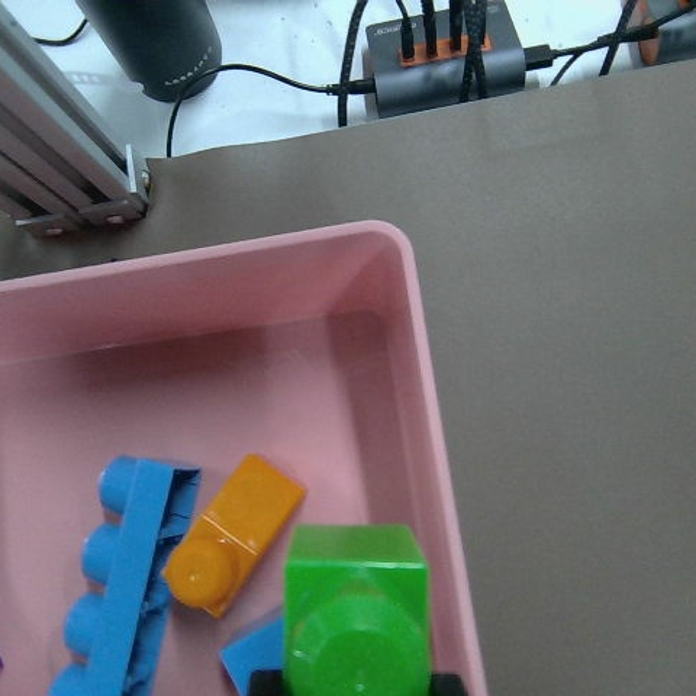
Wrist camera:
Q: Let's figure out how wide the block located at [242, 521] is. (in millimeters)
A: 34 mm
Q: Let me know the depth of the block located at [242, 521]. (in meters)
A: 0.32 m
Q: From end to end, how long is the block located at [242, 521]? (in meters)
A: 0.07 m
